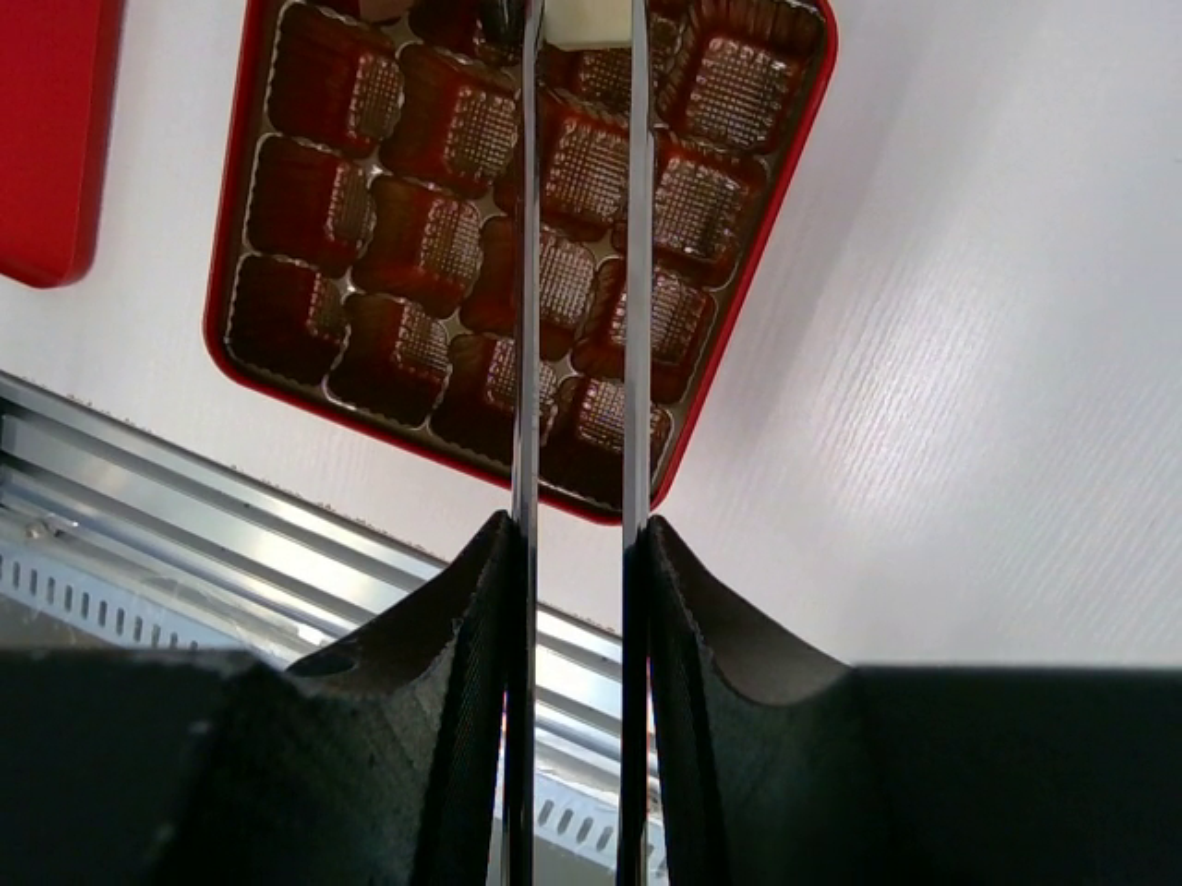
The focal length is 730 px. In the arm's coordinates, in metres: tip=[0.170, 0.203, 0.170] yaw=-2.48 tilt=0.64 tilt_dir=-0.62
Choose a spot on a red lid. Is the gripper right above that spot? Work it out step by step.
Red lid: pixel (60, 50)
Spot straight below the gripper: (651, 413)
Error right in the picture ~ -0.261 m
Error up in the picture ~ 0.136 m
Picture right, in the arm's axes = (cos(yaw), sin(yaw)) = (cos(-2.48), sin(-2.48)) = (-0.789, -0.614)
Picture up, in the arm's axes = (-sin(yaw), cos(yaw)) = (0.614, -0.789)
Move = error right * picture right + error up * picture up = -0.261 * (-0.789, -0.614) + 0.136 * (0.614, -0.789) = (0.289, 0.053) m
Goal = tip + move = (0.170, 0.203) + (0.289, 0.053) = (0.459, 0.256) m
Distance to move = sqrt(0.289**2 + 0.053**2) = 0.294 m
Lined up (within 0.02 m)? 0.294 >= 0.02, so no
